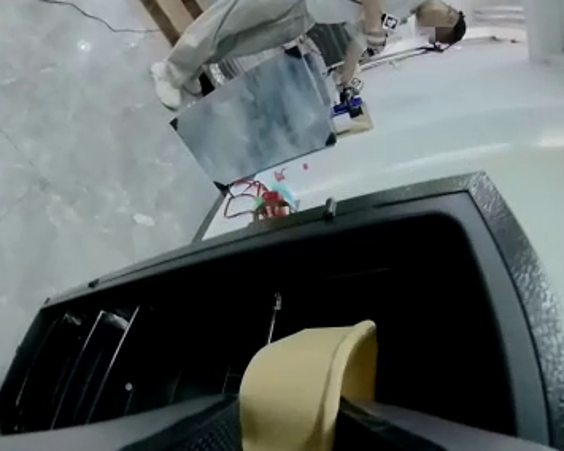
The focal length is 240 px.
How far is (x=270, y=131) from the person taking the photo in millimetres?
1281

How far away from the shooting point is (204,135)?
136.1cm

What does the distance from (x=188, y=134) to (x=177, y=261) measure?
1334 millimetres

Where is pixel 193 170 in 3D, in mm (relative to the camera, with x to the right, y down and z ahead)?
(-526, -340, 1424)

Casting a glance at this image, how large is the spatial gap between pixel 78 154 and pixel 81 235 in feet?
1.110

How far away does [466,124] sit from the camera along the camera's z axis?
3.305ft

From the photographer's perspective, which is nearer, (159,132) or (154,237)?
(154,237)

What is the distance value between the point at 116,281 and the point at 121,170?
922 millimetres

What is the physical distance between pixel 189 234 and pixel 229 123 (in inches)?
24.98

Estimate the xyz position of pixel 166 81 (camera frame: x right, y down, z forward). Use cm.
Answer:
(-65.4, -85.6, 128.1)

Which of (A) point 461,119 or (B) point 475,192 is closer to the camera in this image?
(B) point 475,192

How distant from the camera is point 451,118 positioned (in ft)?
3.352

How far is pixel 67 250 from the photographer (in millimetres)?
707

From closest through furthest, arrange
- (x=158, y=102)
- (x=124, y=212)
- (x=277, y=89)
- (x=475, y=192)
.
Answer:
1. (x=475, y=192)
2. (x=124, y=212)
3. (x=277, y=89)
4. (x=158, y=102)

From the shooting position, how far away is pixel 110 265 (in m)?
0.841

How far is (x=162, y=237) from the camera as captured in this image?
1.116 metres

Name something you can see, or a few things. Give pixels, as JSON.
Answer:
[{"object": "beige plastic container", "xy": [304, 394]}, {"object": "open black fridge", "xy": [526, 315]}]

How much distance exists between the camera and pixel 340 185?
137.1cm
